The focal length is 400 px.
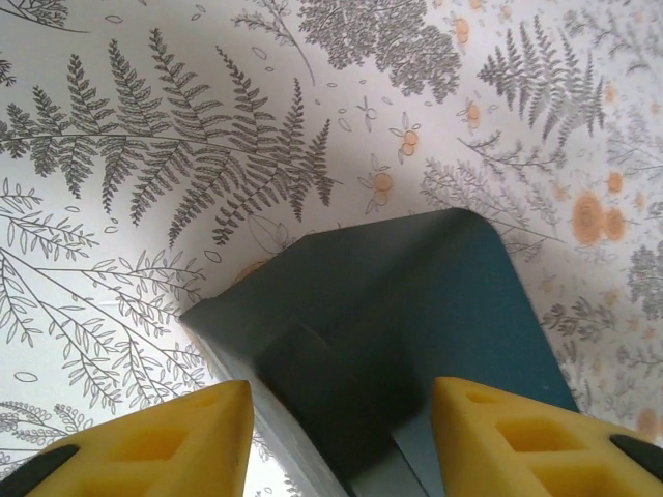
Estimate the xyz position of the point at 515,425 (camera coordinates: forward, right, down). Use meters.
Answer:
(0.071, 0.032, 0.031)

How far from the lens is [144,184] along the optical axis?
0.612 feet

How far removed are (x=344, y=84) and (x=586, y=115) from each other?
0.797 feet

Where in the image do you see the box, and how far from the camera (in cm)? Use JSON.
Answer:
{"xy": [414, 300], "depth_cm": 10.5}

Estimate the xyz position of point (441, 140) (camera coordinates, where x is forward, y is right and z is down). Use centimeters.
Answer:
(27.1, 7.2, -7.3)

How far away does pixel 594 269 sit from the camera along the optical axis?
0.35 m

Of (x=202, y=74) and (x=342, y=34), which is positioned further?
(x=342, y=34)

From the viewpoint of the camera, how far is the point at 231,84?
20.6 cm

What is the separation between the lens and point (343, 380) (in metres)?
0.09

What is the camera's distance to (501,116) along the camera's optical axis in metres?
0.30

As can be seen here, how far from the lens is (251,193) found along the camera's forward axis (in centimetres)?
21.0

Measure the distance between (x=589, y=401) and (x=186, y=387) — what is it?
0.34 meters

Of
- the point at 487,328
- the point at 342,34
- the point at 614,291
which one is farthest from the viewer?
the point at 614,291

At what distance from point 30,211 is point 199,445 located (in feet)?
0.51

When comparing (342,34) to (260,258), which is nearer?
(260,258)

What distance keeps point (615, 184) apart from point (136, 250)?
0.40 m

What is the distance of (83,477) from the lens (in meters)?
0.06

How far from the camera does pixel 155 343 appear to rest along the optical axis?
18.8 cm
